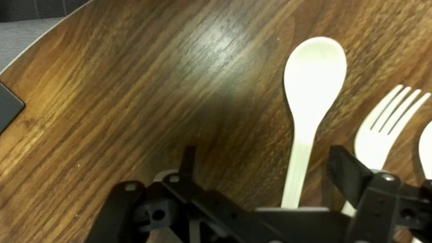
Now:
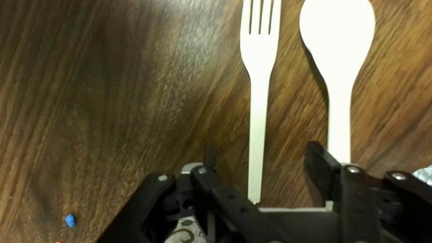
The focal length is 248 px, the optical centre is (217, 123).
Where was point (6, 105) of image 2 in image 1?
[109, 126]
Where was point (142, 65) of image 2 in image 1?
[257, 127]
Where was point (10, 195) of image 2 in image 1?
[78, 214]
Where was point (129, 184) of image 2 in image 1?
hidden
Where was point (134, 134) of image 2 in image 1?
[225, 189]
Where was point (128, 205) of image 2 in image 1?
on the gripper
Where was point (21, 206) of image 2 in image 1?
[85, 226]
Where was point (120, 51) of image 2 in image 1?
[241, 108]
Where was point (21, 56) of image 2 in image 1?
[142, 85]
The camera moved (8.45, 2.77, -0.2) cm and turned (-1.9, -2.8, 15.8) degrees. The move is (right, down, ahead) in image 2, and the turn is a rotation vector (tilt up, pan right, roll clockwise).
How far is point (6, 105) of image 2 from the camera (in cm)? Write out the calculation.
Same point in image 1: (109, 126)
Lens distortion: small
Corrected for the turn = (109, 126) rotated by (1.9, 2.8, -15.8) degrees = (127, 145)
Disparity in x = 127 - 6 = 121 px
Pixels from centre = 127 - 217 = -90 px
Depth = (focal length * move right - pixels from centre * move ahead) / disparity = (248 * 8.45 - (-90) * (-0.2)) / 121 = (2095.6 - 18) / 121 = 2077.6 / 121 = 17.2 cm
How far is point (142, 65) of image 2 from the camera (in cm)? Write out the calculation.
Same point in image 1: (257, 127)
Lens distortion: small
Corrected for the turn = (257, 127) rotated by (1.9, 2.8, -15.8) degrees = (268, 106)
Disparity in x = 268 - 142 = 126 px
Pixels from centre = 268 - 217 = 51 px
Depth = (focal length * move right - pixels from centre * move ahead) / disparity = (248 * 8.45 - 51 * (-0.2)) / 126 = (2095.6 - (-10.2)) / 126 = 2105.8 / 126 = 16.7 cm
